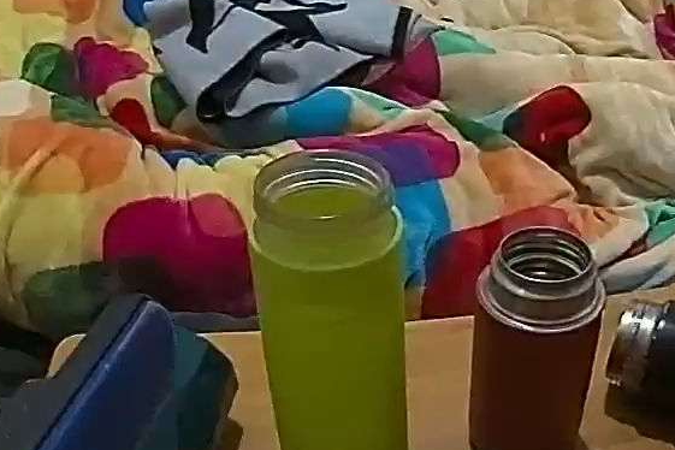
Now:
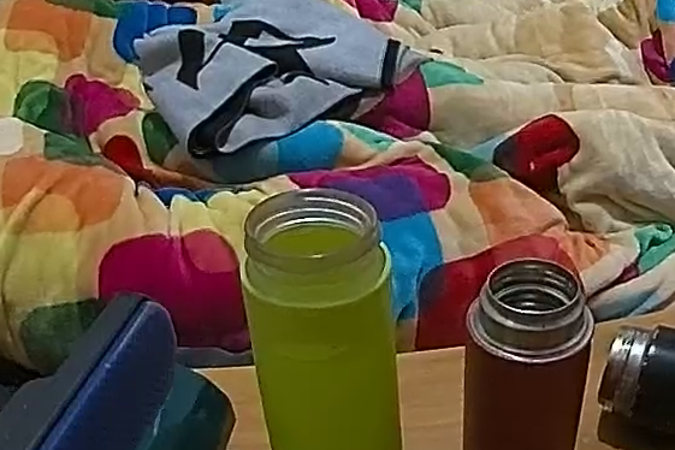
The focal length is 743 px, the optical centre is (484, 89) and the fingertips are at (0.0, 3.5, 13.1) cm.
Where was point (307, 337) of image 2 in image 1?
[314, 300]
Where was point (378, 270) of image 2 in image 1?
[389, 233]
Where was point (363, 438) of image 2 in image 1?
[368, 406]
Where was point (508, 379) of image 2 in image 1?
[516, 349]
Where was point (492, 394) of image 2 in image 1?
[499, 364]
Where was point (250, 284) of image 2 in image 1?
[258, 245]
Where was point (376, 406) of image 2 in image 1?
[381, 373]
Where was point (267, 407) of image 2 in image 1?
[271, 371]
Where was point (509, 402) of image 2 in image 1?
[516, 373]
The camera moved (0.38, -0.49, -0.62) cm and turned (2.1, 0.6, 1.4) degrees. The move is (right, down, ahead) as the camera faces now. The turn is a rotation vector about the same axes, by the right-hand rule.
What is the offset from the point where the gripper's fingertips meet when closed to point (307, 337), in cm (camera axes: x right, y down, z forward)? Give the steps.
Match in image 1: (314, 300)
Lens distortion: too large to triangulate
Depth ≈ 26.9 cm
Right of the camera ≈ -6.8 cm
Down from the camera ≈ 9.6 cm
From the fingertips = (right, down, depth) - fingertips = (-6.8, 9.6, 26.9) - (0.0, 3.5, 13.1) = (-6.8, 6.1, 13.8) cm
Would the fingertips close on that exact spot? no
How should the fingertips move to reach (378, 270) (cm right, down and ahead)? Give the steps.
Match in image 1: (389, 233)
Lens distortion: small
Corrected for the turn = (389, 233) rotated by (-2.1, -0.6, -1.4) degrees = (384, 264)
Parallax in x = 384 - 378 = 6 px, too small to triangulate
Depth ≈ 28.3 cm
Right of the camera ≈ -4.2 cm
Down from the camera ≈ 7.1 cm
From the fingertips = (right, down, depth) - fingertips = (-4.2, 7.1, 28.3) - (0.0, 3.5, 13.1) = (-4.2, 3.6, 15.2) cm
Would the fingertips close on that exact spot? no
